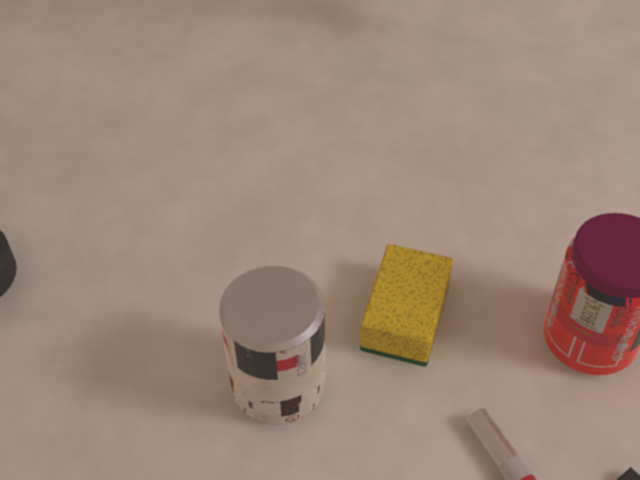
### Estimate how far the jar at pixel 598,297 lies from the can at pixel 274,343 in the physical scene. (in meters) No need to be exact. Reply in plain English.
Around 0.23 meters, point to point.

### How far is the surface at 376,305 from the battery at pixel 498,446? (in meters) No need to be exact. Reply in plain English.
approx 0.14 meters

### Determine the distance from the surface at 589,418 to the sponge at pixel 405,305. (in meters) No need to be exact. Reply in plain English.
Approximately 0.16 meters.

